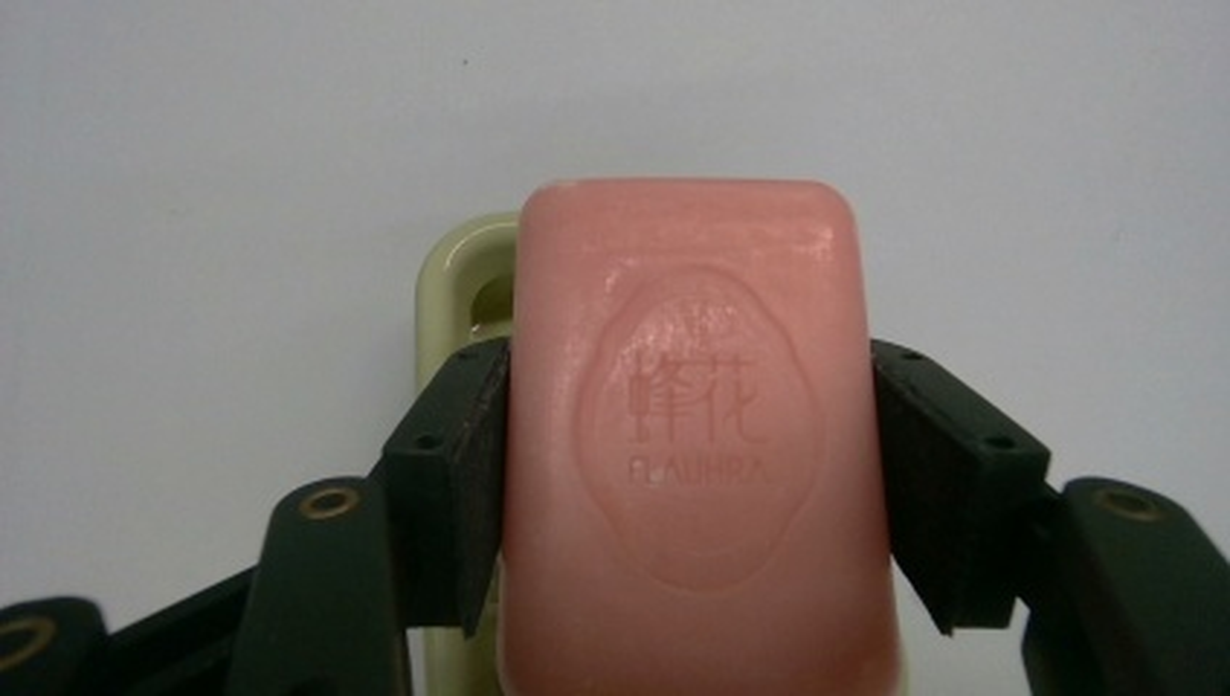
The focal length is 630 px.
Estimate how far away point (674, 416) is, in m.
0.080
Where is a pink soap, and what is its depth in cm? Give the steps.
Pixel: (697, 581)
Endpoints: (512, 437), (874, 437)
Apparent size = 874 - 512 = 362 px
True size ≈ 4.8 cm
Depth = focal length * true size / apparent size = 630 * 4.8 / 362 = 8.4 cm
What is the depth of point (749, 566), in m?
0.076
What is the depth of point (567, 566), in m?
0.077
